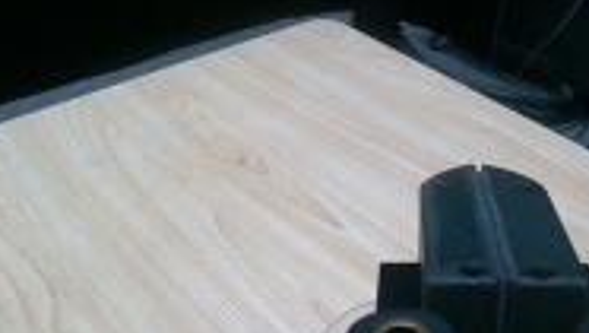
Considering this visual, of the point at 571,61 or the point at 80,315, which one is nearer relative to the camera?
the point at 80,315

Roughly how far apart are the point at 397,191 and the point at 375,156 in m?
0.042

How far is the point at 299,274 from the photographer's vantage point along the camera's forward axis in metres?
0.386

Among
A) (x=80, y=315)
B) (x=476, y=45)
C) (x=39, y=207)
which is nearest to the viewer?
(x=80, y=315)

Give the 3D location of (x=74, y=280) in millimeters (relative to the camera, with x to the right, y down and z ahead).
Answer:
(-115, 61, 387)

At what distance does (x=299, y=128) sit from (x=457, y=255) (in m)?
0.422

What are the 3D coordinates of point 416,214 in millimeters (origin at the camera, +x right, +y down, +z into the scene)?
(77, 30, 426)

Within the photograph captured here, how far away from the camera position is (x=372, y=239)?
408 mm

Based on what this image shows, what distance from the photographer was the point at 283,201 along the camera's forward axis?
0.438 m

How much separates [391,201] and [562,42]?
4.065 ft

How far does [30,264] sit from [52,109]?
15.9cm

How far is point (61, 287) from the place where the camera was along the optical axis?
15.07 inches

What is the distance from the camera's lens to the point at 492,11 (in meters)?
1.606

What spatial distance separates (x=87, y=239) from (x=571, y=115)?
148.6 centimetres

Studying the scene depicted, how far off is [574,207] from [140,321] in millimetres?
274

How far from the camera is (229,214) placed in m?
0.430

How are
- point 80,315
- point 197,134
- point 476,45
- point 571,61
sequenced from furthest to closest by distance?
point 476,45 > point 571,61 > point 197,134 > point 80,315

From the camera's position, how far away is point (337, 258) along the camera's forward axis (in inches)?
15.62

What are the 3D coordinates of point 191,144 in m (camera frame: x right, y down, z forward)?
(-0.068, -0.015, 0.491)

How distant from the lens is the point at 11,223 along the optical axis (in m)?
0.426

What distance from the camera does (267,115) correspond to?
521mm

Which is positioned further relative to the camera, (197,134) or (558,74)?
(558,74)

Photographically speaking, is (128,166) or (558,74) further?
(558,74)
